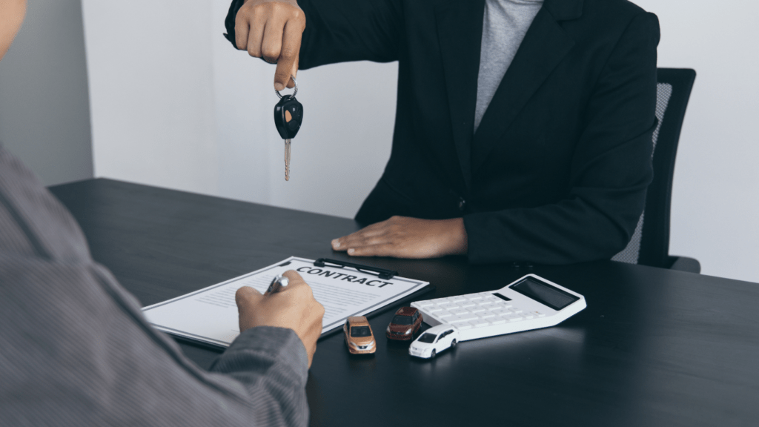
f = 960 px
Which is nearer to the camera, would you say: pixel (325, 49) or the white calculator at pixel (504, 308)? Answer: white calculator at pixel (504, 308)
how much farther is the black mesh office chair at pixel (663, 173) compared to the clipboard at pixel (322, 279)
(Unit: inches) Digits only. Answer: 13.8
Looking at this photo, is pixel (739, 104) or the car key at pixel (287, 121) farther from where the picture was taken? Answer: pixel (739, 104)
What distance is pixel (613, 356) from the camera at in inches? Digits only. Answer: 35.0
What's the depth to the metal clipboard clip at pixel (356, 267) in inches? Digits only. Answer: 43.1
